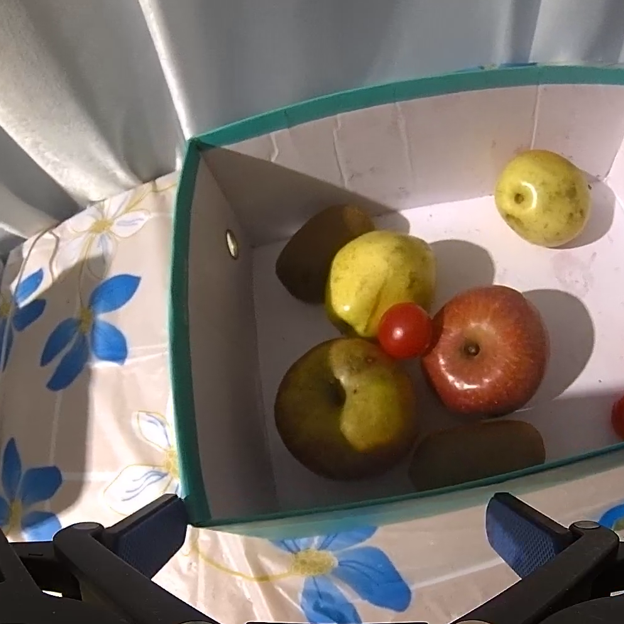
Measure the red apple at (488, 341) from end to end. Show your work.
Actual size ≈ 6.4 cm
Edges: (475, 415), (498, 286)
Size in pixels = √((498 − 475)² + (415 − 286)²) = 131 px
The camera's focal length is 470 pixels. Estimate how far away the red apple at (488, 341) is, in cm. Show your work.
Distance = focal length × actual size ÷ size in pixels = 470 × 6.4 ÷ 131 = 23.0 cm
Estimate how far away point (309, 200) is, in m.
0.290
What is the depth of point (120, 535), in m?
0.099
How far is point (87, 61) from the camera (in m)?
0.247
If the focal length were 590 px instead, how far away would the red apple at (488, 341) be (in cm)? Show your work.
Distance = focal length × actual size ÷ size in pixels = 590 × 6.4 ÷ 131 = 28.8 cm
